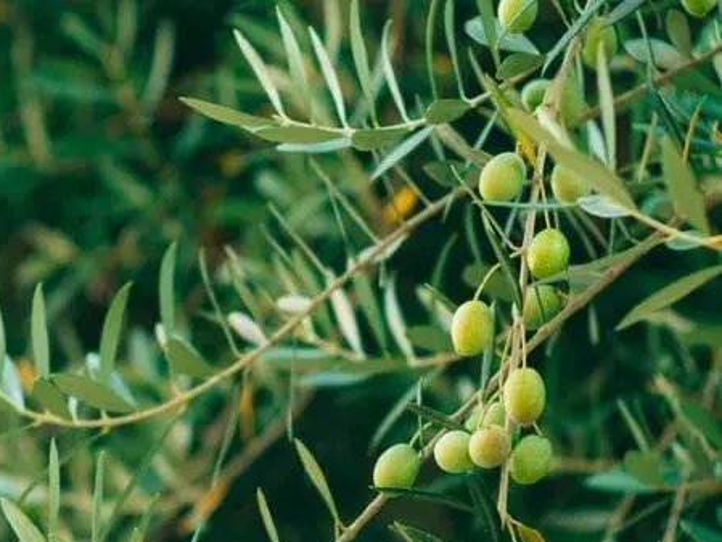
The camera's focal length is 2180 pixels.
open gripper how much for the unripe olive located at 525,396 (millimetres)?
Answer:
about 16 millimetres
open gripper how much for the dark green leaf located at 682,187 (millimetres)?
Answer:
about 10 millimetres
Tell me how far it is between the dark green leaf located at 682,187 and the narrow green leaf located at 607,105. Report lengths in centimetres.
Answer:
about 7.8 centimetres
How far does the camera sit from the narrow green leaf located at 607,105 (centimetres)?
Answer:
about 82.7 centimetres
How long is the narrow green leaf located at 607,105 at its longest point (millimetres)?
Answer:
about 47 millimetres
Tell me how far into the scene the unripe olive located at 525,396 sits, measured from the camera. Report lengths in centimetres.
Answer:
about 84.1 centimetres
